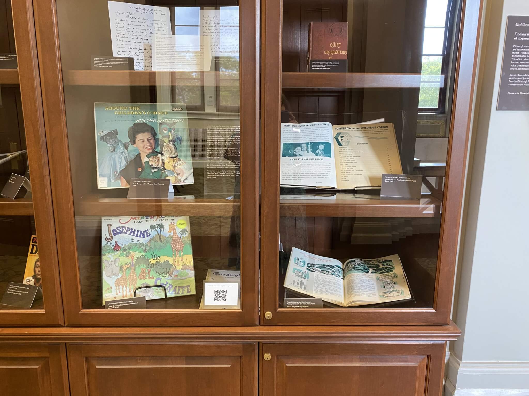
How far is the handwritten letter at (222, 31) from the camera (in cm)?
93.2
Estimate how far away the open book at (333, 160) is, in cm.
109.1
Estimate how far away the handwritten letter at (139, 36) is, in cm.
97.3
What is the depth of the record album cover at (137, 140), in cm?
103.6
